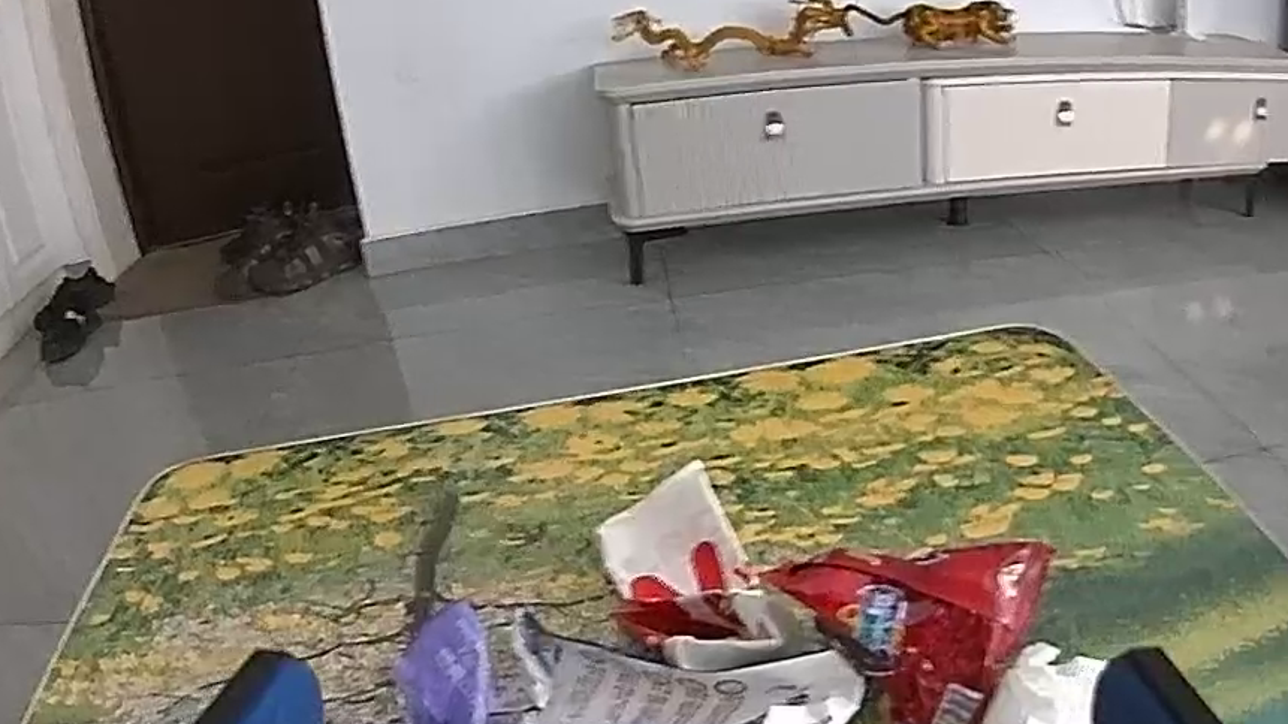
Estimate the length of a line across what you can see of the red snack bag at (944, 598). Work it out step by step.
Physical size ≈ 6.7 cm
Endpoints: (864, 667), (1011, 542)
Apparent size = √((1011 - 864)² + (667 - 542)²) = 193 px
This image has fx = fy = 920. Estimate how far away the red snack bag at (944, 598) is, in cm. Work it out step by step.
Distance = focal length · physical size / apparent size = 920 · 6.7 / 193 = 31.9 cm
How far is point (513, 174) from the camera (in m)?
2.04
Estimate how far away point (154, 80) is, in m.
2.31
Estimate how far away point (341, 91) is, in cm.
189.7
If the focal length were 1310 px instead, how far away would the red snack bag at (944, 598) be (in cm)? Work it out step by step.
Distance = focal length · physical size / apparent size = 1310 · 6.7 / 193 = 45.5 cm
